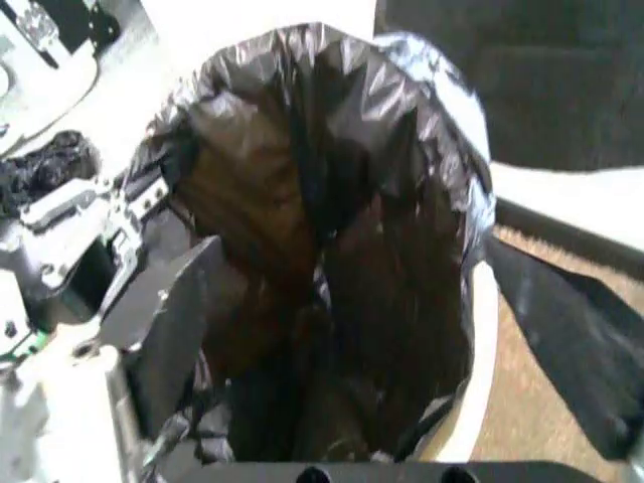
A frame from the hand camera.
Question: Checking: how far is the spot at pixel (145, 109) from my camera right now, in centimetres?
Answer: About 91.2 cm.

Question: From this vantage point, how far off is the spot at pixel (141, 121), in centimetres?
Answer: Close to 89.7 cm.

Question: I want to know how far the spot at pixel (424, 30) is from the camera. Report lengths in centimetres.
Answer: I'd say 31.7 cm.

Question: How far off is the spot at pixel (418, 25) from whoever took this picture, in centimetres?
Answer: Roughly 31.8 cm from the viewpoint.

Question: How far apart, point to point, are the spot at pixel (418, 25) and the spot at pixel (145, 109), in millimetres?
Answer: That's roughly 840 mm.

